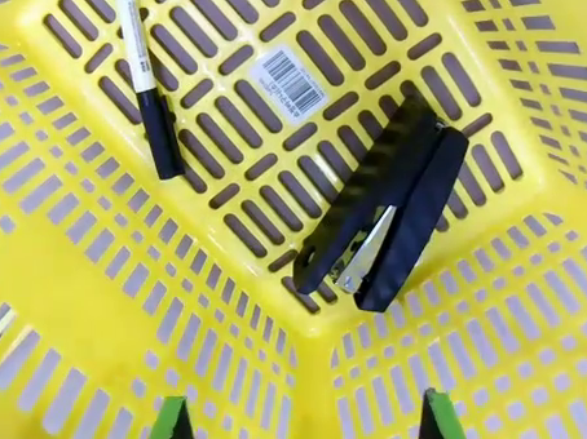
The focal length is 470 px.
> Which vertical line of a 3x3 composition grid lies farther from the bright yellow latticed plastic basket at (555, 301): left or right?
Left
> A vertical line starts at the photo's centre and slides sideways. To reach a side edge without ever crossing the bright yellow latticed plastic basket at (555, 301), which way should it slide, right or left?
Left
